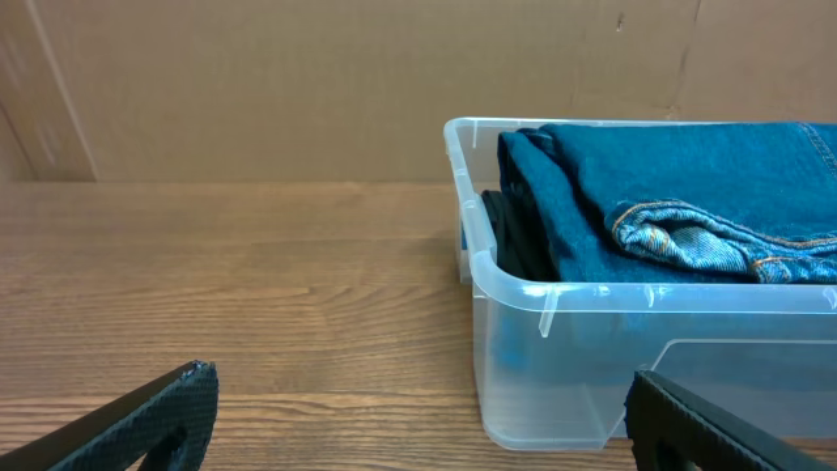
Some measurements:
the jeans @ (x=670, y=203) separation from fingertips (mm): 212
